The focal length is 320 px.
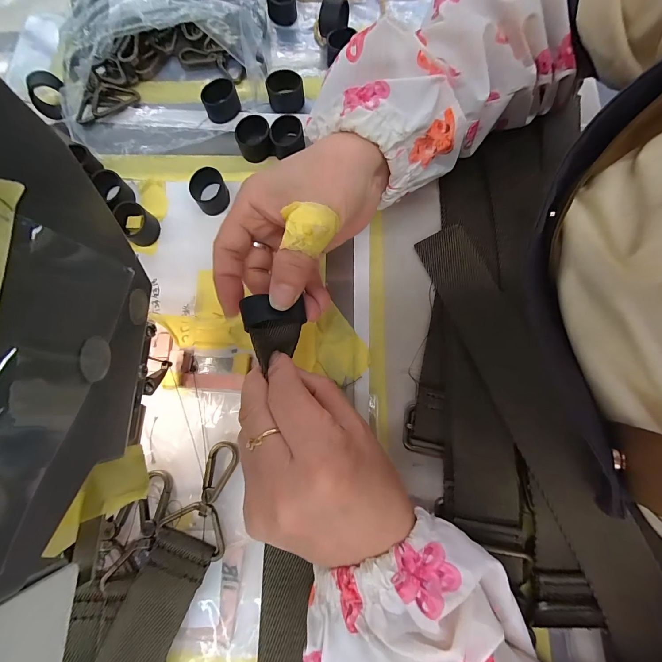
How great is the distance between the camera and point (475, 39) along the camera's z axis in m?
0.187

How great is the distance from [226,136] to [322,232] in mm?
178

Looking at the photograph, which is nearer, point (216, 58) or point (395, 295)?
point (395, 295)

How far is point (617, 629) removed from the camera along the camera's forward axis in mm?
159

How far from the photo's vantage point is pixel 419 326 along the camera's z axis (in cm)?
23.2

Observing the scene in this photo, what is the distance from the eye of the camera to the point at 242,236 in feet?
0.614

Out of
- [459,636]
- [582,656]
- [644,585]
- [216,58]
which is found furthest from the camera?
[216,58]

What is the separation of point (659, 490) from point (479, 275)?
0.141 meters

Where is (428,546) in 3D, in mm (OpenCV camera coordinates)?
(43, 95, 143)

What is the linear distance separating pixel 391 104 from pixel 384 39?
0.035 meters

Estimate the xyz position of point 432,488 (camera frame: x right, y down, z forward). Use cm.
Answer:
(6.4, 10.0, 20.6)

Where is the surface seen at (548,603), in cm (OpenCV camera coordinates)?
(11.4, 14.3, 17.0)

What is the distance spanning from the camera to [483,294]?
0.216 m

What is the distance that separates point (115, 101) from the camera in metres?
0.289

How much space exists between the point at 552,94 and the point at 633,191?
10.8 centimetres

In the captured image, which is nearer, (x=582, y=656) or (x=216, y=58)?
(x=582, y=656)

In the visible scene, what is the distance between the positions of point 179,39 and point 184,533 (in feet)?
1.318

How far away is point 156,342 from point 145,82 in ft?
0.811

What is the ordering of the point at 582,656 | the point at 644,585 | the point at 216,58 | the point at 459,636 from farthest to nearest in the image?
the point at 216,58 → the point at 582,656 → the point at 644,585 → the point at 459,636

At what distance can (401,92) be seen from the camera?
0.174 meters

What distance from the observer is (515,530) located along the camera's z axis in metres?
0.179

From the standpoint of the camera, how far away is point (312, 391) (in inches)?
6.74

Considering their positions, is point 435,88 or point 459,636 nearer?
point 459,636
